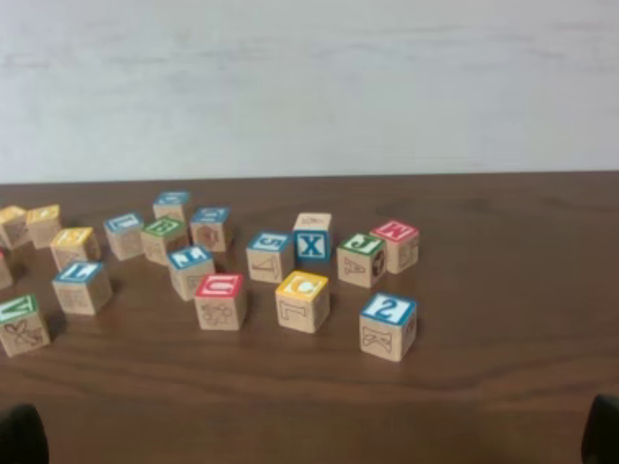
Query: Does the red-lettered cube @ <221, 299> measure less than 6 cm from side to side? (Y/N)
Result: Y
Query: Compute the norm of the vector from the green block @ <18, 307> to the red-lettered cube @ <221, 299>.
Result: About 146 mm apart.
